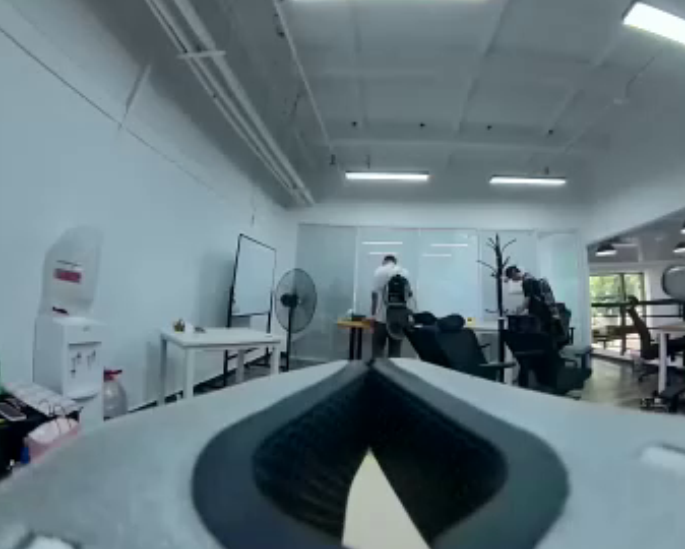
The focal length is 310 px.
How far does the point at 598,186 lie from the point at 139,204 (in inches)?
267.14

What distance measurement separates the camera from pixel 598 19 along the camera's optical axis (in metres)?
1.751

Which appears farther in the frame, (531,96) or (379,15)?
(531,96)

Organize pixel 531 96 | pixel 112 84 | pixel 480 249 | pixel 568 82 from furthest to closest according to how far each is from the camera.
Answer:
pixel 480 249 > pixel 531 96 > pixel 568 82 > pixel 112 84

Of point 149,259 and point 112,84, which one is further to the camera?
point 149,259

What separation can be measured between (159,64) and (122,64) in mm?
420

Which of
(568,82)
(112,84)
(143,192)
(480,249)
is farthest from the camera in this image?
(480,249)

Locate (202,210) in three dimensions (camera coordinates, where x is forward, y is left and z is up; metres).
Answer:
(2.970, 1.441, 0.615)

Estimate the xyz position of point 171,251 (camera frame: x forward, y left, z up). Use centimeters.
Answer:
(257.2, 151.3, 16.5)

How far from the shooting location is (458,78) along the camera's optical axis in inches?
121.27

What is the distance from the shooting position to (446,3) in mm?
2042

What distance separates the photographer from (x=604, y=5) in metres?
1.558

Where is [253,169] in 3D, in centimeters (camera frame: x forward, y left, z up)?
(401.3, 125.9, 141.3)

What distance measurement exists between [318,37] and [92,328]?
3219mm

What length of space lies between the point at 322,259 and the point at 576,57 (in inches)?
189.51

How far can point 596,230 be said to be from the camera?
182.09 inches

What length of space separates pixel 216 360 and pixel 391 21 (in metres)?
4.146

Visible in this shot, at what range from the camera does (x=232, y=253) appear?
3695 mm

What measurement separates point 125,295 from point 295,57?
7.400ft

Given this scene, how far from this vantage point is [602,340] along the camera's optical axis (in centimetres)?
465.2

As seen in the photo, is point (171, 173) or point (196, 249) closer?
point (171, 173)

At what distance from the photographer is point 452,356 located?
7.362 feet

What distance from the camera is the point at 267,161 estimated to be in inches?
142.04
